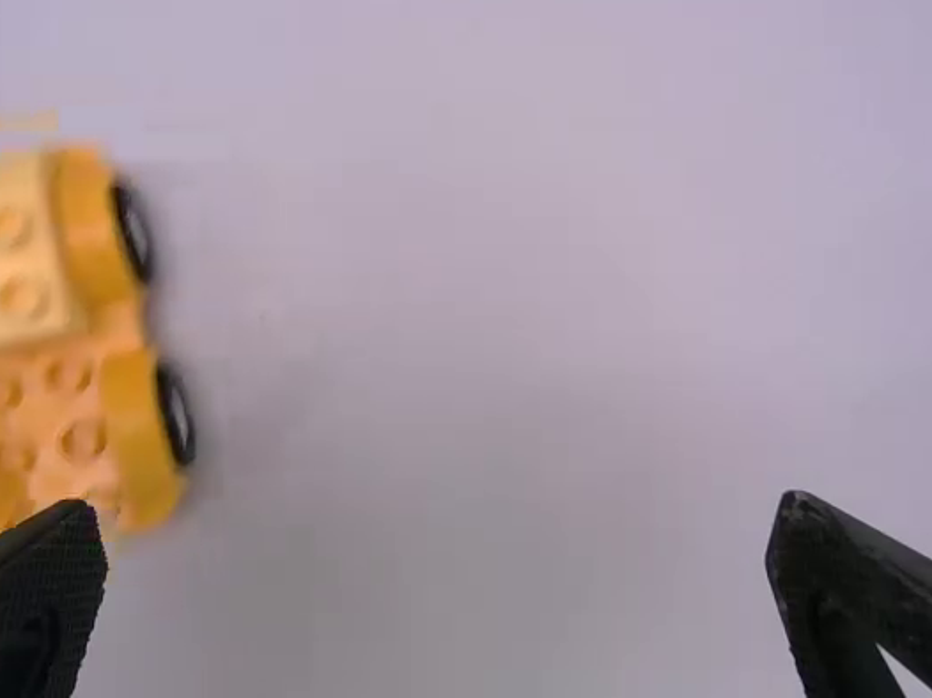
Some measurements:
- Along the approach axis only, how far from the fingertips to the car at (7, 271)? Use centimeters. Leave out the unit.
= 6.2
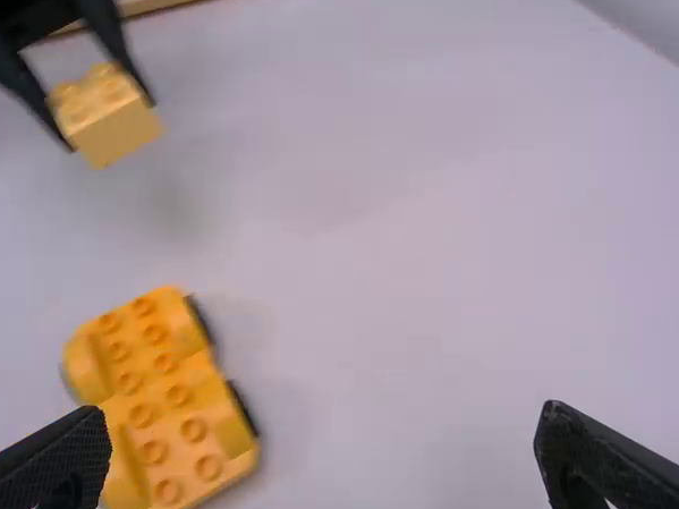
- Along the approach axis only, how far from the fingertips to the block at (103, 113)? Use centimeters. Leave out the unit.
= 10.5
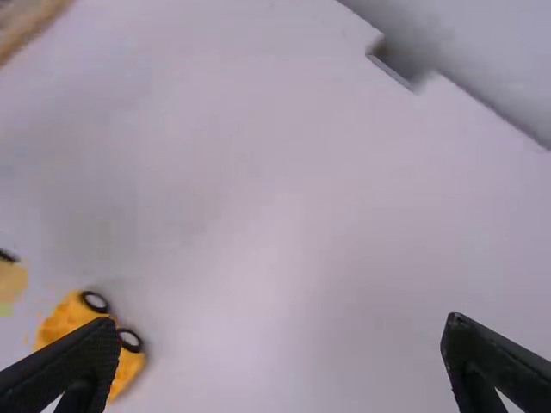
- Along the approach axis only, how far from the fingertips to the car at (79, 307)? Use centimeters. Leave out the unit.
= 14.6
